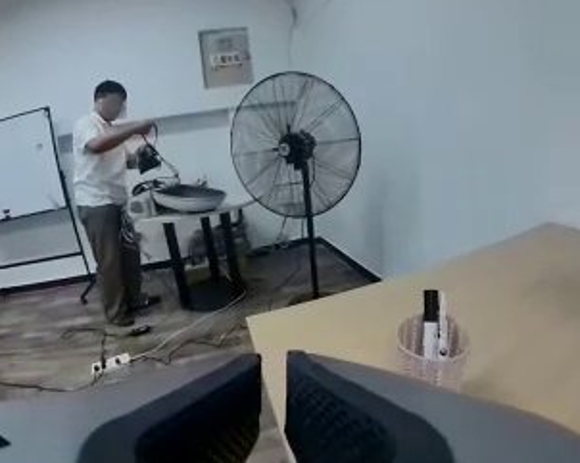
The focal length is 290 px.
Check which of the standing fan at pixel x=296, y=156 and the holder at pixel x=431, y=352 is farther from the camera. the standing fan
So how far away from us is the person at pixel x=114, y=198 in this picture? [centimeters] 166.5cm
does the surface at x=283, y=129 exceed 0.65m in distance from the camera yes
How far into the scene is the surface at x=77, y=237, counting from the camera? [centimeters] 226.7cm
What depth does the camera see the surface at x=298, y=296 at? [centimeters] 206.4cm
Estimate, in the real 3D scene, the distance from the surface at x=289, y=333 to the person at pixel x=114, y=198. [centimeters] 166.2cm
